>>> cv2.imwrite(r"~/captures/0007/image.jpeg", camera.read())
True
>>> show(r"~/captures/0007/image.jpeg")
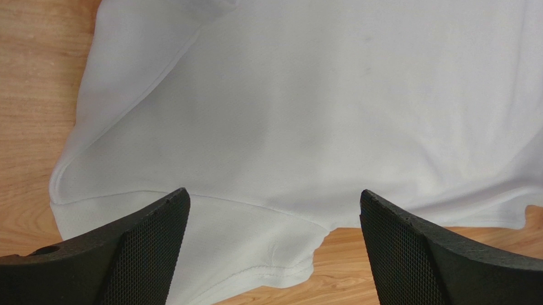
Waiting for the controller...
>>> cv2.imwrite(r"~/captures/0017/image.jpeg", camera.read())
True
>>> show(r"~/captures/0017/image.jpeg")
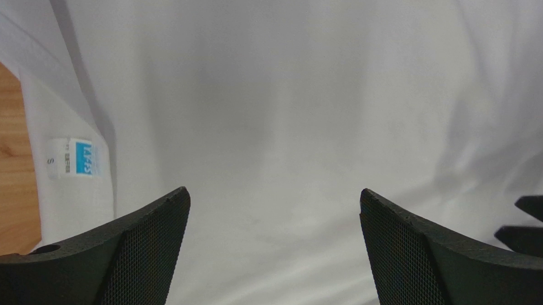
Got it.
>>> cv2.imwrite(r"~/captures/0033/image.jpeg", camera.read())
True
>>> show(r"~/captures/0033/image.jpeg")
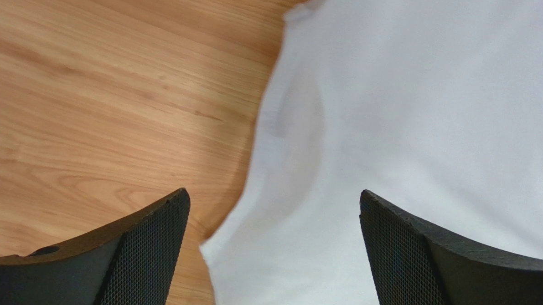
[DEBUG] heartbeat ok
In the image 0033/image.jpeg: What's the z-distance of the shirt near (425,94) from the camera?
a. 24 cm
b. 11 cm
a
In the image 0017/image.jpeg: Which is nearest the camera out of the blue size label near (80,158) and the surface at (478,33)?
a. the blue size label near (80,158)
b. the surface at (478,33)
a
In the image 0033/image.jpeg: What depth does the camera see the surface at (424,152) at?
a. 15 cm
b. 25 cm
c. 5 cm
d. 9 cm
b
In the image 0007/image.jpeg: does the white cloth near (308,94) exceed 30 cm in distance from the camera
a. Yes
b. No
b
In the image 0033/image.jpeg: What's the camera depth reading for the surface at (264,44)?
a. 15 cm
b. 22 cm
b
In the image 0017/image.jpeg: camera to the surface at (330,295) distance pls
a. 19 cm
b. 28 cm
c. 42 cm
b
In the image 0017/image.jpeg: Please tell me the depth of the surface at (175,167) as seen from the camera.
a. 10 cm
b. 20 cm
b
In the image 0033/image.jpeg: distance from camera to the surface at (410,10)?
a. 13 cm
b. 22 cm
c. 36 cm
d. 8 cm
b
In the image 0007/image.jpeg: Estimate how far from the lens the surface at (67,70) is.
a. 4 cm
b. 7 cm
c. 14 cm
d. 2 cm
c
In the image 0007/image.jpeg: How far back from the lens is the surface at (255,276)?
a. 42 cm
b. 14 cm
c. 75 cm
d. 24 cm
d
